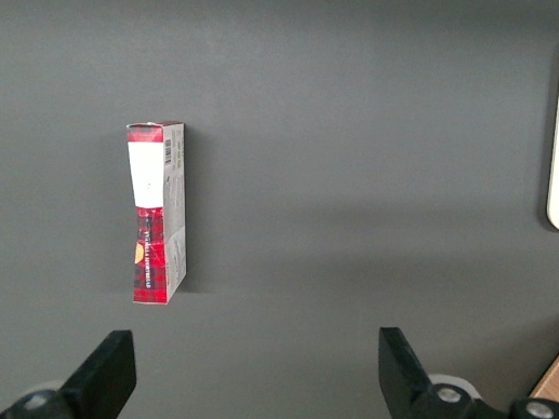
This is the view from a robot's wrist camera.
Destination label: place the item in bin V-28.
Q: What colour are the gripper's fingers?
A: The gripper's fingers are black.
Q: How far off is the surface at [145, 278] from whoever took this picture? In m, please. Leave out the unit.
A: 0.471
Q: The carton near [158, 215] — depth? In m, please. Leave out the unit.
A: 0.446
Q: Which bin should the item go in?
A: Bin V-28
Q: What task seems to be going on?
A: The gripper seems to be getting ready to pick up an item from the grey surface.
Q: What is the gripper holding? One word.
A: Nothing
